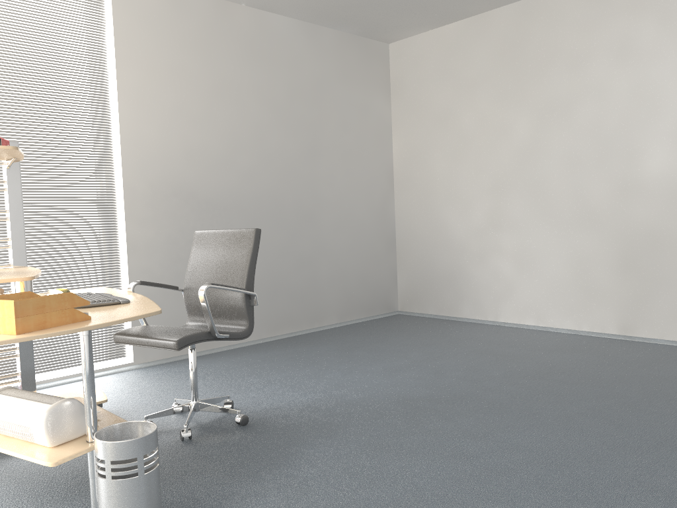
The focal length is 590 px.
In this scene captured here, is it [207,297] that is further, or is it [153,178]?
[153,178]

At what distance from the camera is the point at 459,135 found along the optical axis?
5.87 m

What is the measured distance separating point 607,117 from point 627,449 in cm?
312

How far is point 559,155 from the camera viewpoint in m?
5.14

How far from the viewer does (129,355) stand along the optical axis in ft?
14.9

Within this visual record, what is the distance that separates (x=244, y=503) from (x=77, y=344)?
8.43 feet

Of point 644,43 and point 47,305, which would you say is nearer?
point 47,305

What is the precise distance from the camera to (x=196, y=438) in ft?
9.74

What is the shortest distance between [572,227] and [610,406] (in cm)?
225

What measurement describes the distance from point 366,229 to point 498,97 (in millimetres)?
1859

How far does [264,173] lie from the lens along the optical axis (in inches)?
210

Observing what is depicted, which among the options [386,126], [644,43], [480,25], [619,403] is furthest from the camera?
[386,126]

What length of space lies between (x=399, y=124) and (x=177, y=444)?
177 inches

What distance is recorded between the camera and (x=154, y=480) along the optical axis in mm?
2023

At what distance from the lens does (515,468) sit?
246cm

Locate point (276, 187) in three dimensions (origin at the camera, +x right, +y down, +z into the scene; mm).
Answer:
(-577, -614, 5415)

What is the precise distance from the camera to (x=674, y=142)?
448cm

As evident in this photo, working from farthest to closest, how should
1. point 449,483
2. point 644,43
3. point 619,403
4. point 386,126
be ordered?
point 386,126 → point 644,43 → point 619,403 → point 449,483

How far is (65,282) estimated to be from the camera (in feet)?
13.8

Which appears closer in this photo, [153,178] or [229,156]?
[153,178]

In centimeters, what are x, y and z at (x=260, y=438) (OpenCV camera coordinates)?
(-39, 92, 293)

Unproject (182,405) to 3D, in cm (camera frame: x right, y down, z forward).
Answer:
(-84, 82, 316)

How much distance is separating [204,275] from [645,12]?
3.92 metres
